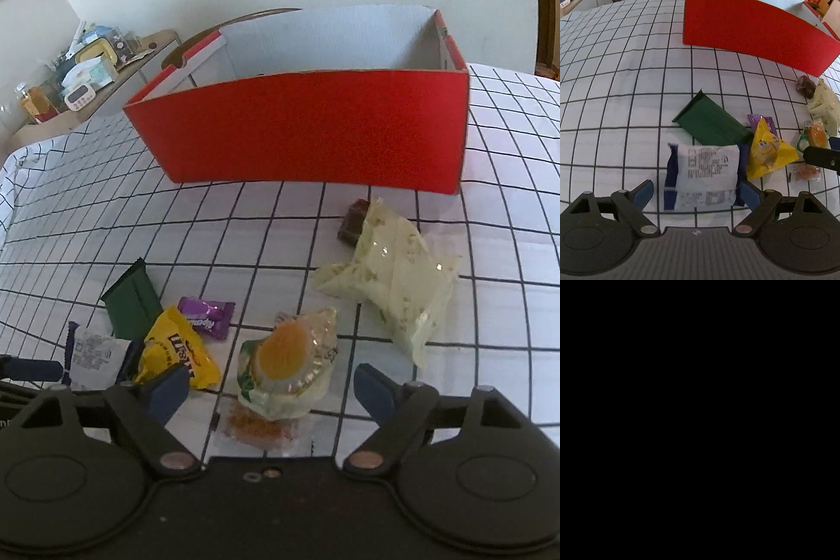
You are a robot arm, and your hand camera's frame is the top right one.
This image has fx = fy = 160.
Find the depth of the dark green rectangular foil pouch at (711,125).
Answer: 175mm
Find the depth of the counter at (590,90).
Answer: 187mm
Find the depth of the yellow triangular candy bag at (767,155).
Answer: 153mm
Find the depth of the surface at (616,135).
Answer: 170mm
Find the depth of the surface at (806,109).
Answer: 218mm
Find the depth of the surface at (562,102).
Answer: 175mm
